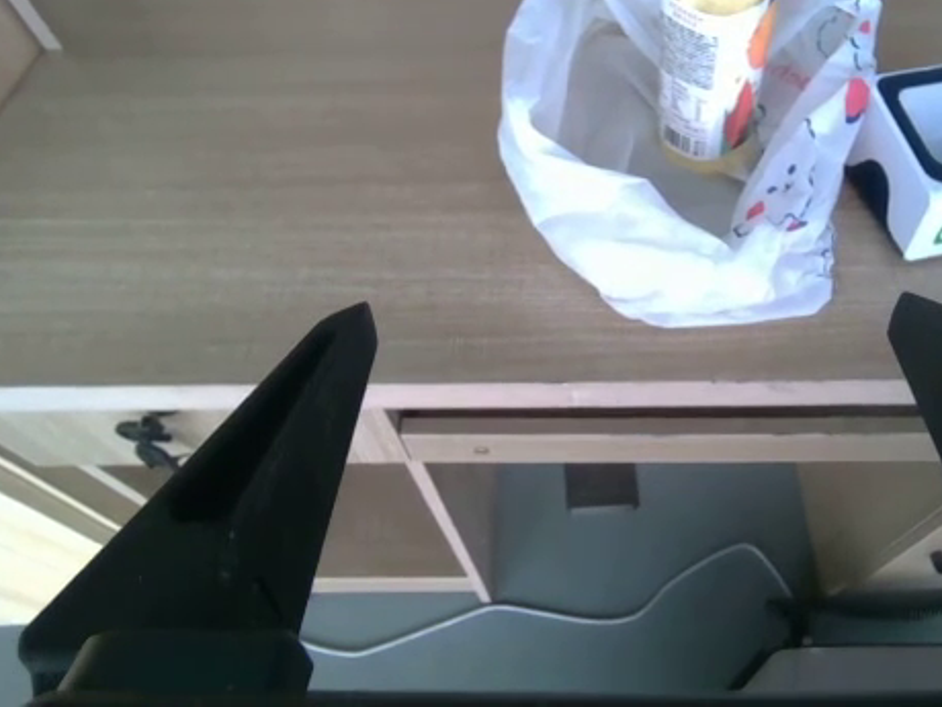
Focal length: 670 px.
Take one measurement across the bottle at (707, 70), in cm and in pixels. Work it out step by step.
Actual size ≈ 6.1 cm
Opposite edges: (660, 69), (760, 72)
Size in the image = √((760 − 660)² + (72 − 69)²) = 100 px
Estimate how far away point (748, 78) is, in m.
0.412
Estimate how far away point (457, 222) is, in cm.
43.8
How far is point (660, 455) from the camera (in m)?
0.496
